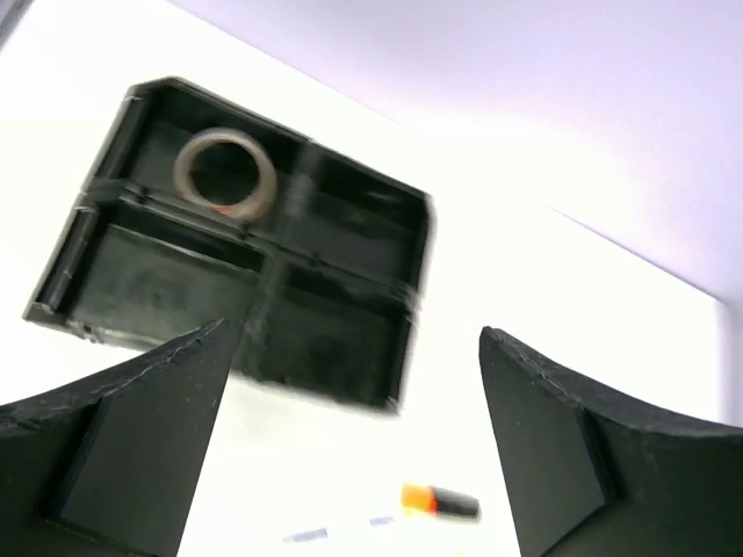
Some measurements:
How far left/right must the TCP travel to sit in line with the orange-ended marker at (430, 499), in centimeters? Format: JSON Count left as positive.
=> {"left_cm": -7.3}
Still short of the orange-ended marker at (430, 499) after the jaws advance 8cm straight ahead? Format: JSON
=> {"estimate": false}
